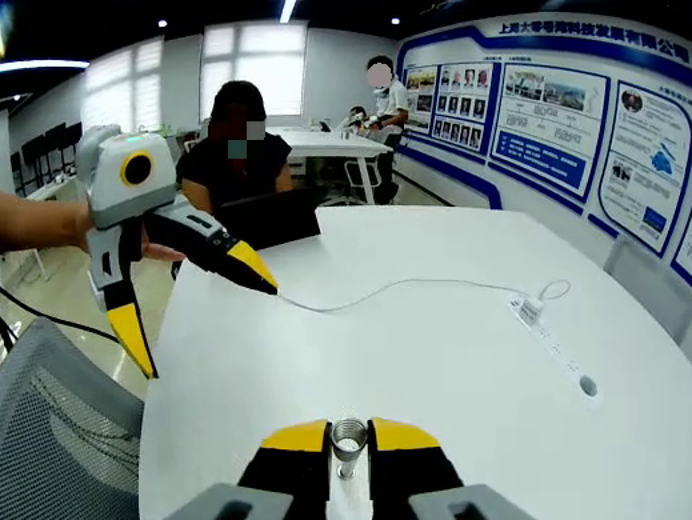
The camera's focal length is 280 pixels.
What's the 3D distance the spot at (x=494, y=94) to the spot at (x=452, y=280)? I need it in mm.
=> 2720
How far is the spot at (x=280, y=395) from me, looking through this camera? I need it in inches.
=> 10.8
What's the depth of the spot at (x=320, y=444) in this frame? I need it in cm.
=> 7.7
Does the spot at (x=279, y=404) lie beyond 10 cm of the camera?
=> Yes
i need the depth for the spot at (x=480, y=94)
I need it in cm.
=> 234.5
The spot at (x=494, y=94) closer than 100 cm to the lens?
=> No
